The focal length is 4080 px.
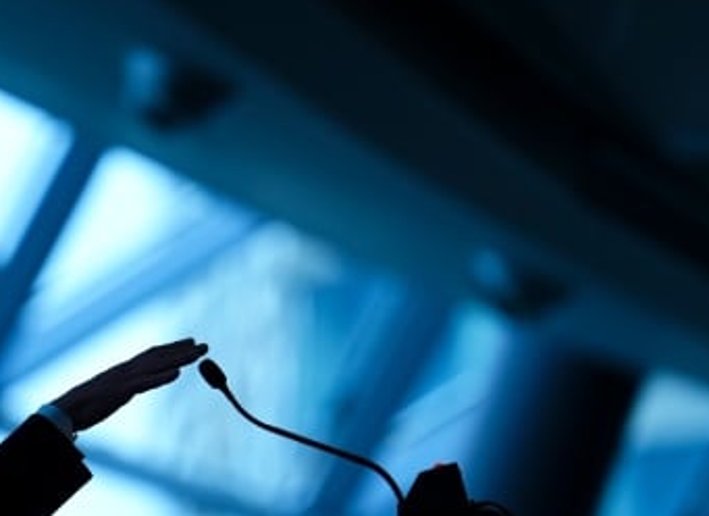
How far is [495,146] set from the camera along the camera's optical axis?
1709 cm

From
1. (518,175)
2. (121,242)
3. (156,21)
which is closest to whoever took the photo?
(156,21)

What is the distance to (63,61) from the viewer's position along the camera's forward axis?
52.0ft

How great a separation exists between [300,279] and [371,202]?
534cm

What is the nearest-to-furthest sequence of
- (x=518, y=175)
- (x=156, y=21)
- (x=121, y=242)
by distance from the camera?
(x=156, y=21) → (x=518, y=175) → (x=121, y=242)

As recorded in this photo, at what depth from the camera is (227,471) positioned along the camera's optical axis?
2262cm

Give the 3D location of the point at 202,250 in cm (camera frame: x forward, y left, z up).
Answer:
(2177, 81, 4)

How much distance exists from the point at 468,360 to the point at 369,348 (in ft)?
4.83

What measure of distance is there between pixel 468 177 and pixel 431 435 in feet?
26.6

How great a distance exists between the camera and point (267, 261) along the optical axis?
917 inches

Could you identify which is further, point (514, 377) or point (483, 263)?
point (514, 377)

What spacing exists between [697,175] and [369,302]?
5.53m

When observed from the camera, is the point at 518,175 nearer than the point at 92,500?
Yes

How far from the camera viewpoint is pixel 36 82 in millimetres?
16483

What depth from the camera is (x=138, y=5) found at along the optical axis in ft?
47.6

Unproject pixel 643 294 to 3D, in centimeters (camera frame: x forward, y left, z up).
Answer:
(2019, -143, -18)

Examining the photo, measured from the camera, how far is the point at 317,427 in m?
24.2

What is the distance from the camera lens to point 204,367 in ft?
18.5

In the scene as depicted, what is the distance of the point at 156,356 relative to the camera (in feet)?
17.4

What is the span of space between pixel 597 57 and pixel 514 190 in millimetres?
845

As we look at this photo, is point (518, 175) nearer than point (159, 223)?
Yes

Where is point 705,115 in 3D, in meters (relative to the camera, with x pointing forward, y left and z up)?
(18.04, -1.55, 0.63)

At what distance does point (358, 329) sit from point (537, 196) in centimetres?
640
